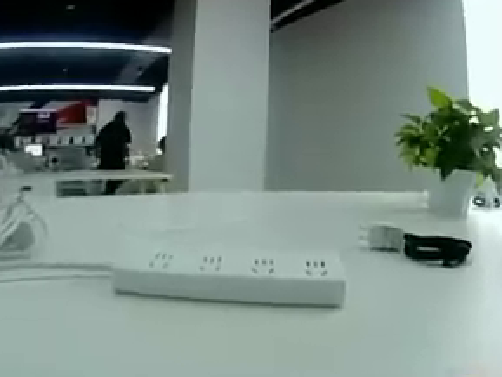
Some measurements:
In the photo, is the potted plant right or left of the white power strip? Right
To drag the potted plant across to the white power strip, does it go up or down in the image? Down
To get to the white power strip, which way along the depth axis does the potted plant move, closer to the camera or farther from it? Closer
